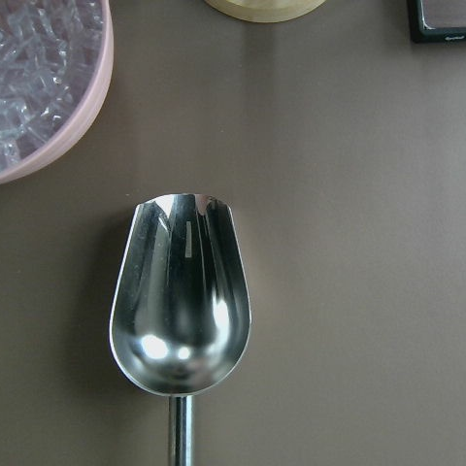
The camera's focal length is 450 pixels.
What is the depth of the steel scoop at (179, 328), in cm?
31.9
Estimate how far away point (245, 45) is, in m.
0.369
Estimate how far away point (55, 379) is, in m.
0.346
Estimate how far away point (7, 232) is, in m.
0.347
